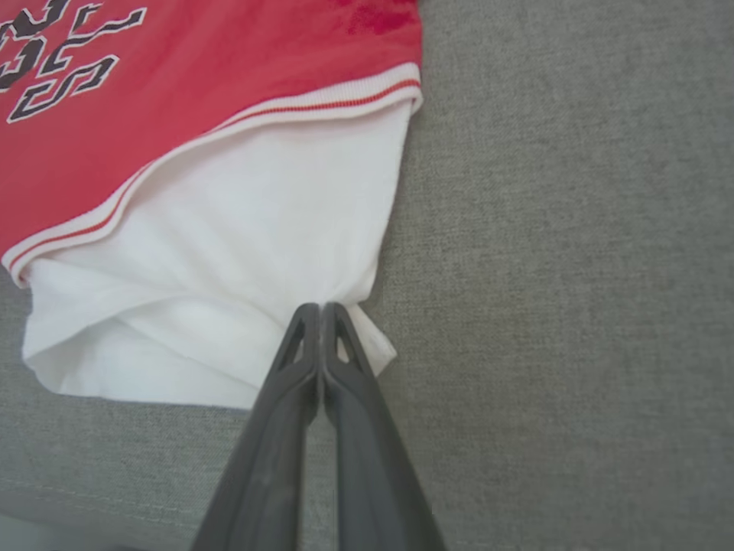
> distance from camera to the white sleeve at (212, 253)?
0.118 m
> What's the range from the camera to the surface at (670, 96)?
0.106 m
> How far away does the surface at (512, 510) sit from the point where this was shot?
0.097 m
> Say the depth of the surface at (676, 399).
0.093 m
